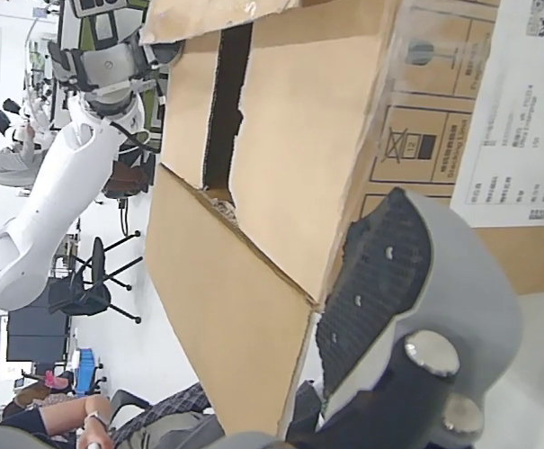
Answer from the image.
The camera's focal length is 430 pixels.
Q: Compare the depth of the surface at column 165, row 426 and the surface at column 514, row 13. Which is farther?
A: the surface at column 165, row 426
Q: Give an estimate of the distance between the surface at column 128, row 446 and the surface at column 165, row 426.
A: 13.6 cm
Q: How far away does the surface at column 351, row 50 sit from the point where this was shot?
A: 19.2 cm
Q: Estimate the camera's range to the surface at column 128, row 446.
A: 112.6 cm
Q: How far back from the lens is the surface at column 534, row 170?
A: 24.3 cm
